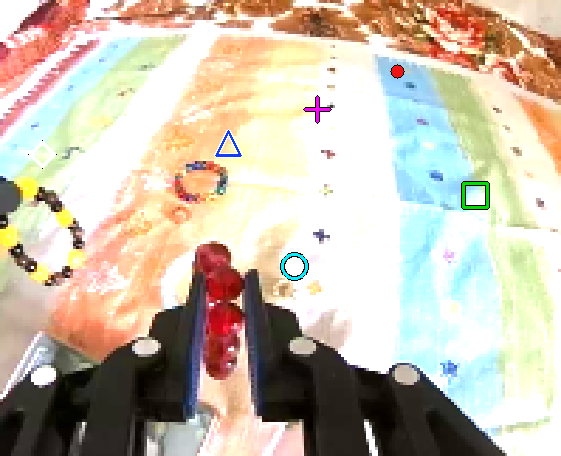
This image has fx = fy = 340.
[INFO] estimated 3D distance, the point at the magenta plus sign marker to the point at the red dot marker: 9.1 in.
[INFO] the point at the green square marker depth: 14.6 in.
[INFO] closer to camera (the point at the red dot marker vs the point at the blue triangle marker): The point at the blue triangle marker.
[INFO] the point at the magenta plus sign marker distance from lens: 18.0 in.
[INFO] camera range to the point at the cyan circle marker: 12.2 in.
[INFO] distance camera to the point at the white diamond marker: 15.0 in.
